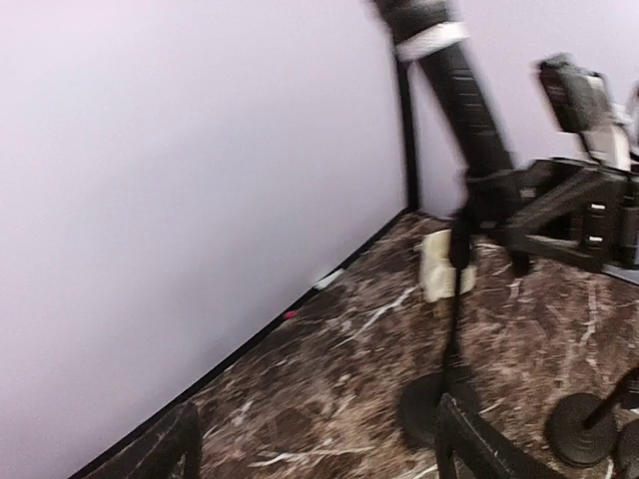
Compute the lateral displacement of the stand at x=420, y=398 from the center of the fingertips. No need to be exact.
Best guess: 14 cm right.
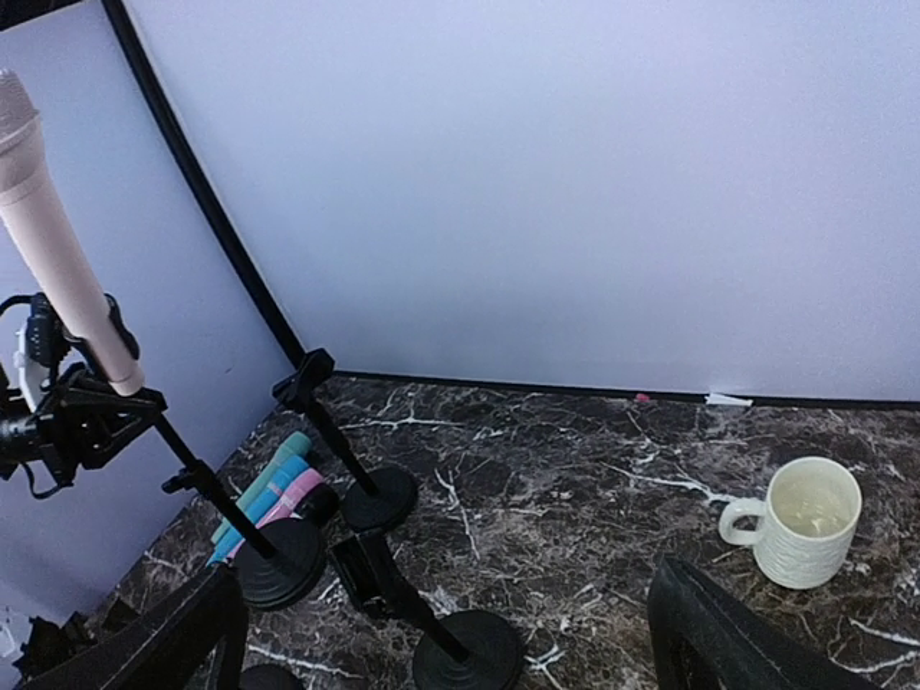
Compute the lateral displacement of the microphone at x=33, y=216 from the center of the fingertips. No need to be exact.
Best guess: 22 cm left.
